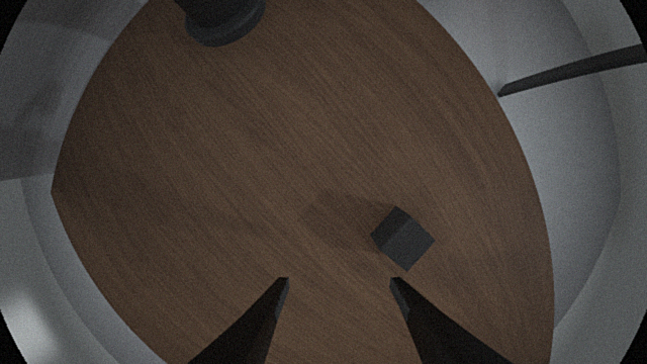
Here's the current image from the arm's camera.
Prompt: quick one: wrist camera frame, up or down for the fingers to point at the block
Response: up

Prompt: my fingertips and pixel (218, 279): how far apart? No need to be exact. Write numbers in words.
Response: one hundred forty-two millimetres

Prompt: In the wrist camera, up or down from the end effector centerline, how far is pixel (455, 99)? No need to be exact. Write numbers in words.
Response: up by one hundred fifty-nine millimetres

